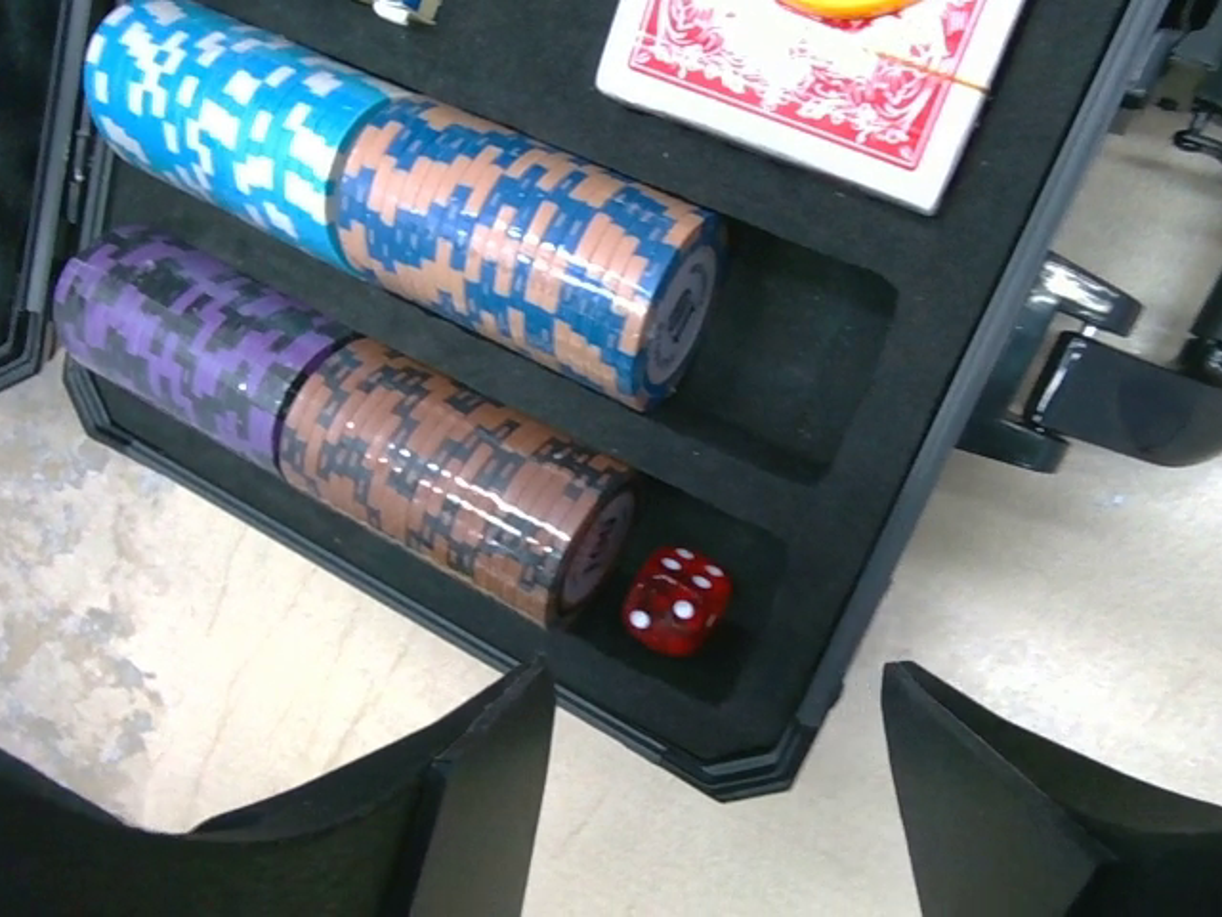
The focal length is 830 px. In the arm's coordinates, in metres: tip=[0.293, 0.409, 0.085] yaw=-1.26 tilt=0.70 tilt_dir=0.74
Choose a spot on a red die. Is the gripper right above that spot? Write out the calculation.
Red die: at (674, 602)
Going straight down, the gripper lands at: (753, 638)
Offset right in the picture ≈ -0.018 m
Offset up in the picture ≈ 0.005 m
Picture right, in the arm's axes = (cos(yaw), sin(yaw)) = (cos(-1.26), sin(-1.26)) = (0.306, -0.952)
Picture up, in the arm's axes = (-sin(yaw), cos(yaw)) = (0.952, 0.306)
Move = offset right × picture right + offset up × picture up = -0.018 × (0.306, -0.952) + 0.005 × (0.952, 0.306) = (-0.001, 0.019) m
Target = tip + move = (0.293, 0.409) + (-0.001, 0.019) = (0.292, 0.428) m
Length of the move = √((-0.001)² + 0.019²) = 0.019 m
Lined up (within 0.02 m)? 0.019 < 0.02, so yes
